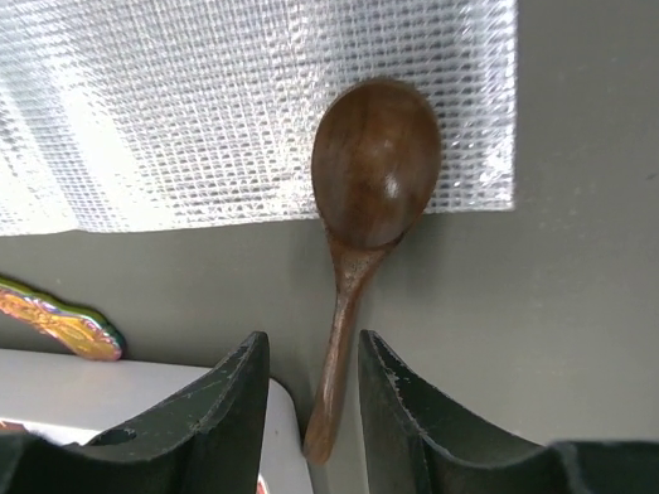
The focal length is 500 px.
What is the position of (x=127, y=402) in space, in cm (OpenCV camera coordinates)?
(-7.7, 5.9, 18.4)

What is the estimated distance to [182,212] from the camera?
16.2 cm

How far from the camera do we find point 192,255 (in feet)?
0.559

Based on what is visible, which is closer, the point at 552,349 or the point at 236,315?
the point at 552,349

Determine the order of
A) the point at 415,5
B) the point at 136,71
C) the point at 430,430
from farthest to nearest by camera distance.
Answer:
the point at 136,71 > the point at 415,5 > the point at 430,430

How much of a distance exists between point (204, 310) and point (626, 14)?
15.2 cm

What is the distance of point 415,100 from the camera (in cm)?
12.0

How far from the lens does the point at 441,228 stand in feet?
0.474

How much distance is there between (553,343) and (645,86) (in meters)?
0.079

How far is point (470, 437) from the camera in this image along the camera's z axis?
72 mm

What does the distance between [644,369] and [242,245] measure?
0.134 metres

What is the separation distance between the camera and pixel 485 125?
0.418 feet

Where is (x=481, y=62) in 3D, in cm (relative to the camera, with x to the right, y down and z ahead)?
(3.6, -4.4, 12.0)

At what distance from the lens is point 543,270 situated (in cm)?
14.4

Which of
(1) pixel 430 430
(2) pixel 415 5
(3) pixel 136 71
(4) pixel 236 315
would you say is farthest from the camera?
(4) pixel 236 315

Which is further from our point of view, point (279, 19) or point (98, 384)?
point (98, 384)

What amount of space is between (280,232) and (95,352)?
0.105 meters

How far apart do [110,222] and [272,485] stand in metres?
0.111

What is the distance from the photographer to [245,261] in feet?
0.547

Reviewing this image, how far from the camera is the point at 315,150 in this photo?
130 mm

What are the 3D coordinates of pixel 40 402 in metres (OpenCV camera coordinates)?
(-0.113, 0.061, 0.188)

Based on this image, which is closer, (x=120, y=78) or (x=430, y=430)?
(x=430, y=430)
